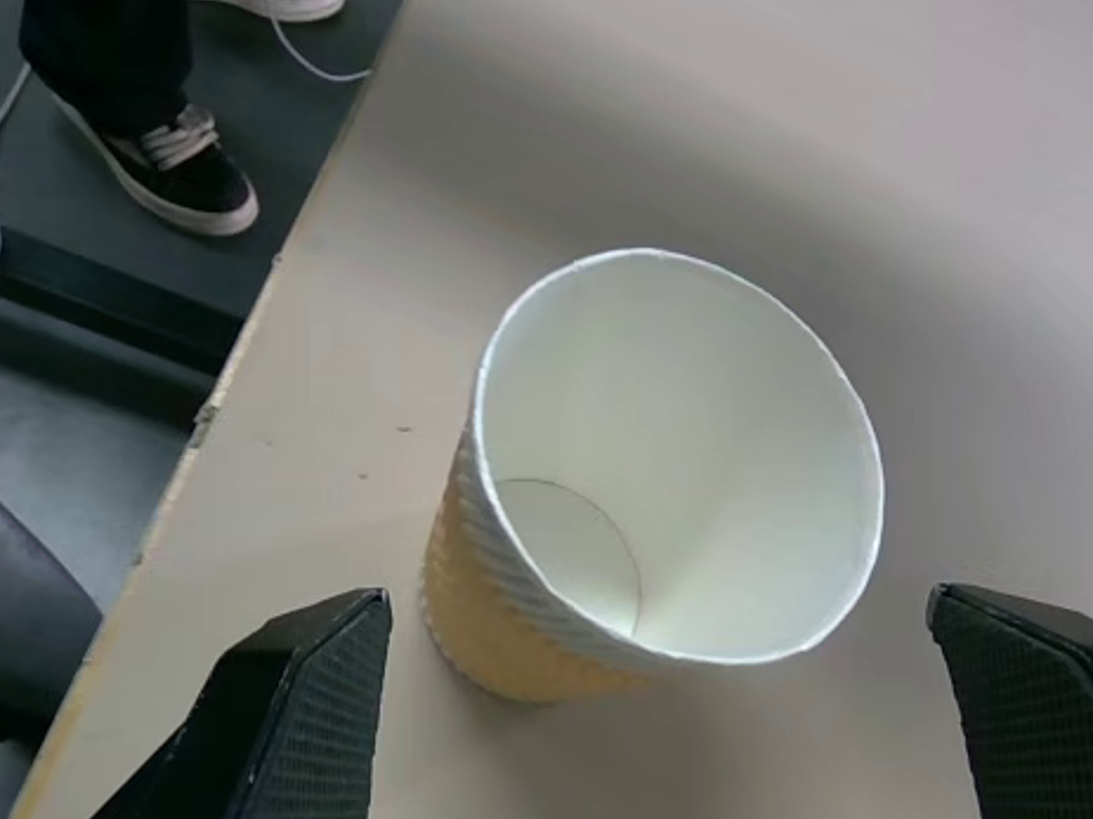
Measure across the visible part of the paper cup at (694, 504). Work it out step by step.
Actual size ~ 7.2 cm
Edges: (461, 438), (875, 555)
Apparent size = sqrt((875 - 461)**2 + (555 - 438)**2) = 430 px
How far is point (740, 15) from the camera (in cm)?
31.7
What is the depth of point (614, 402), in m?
0.193
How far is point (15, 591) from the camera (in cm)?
40.6
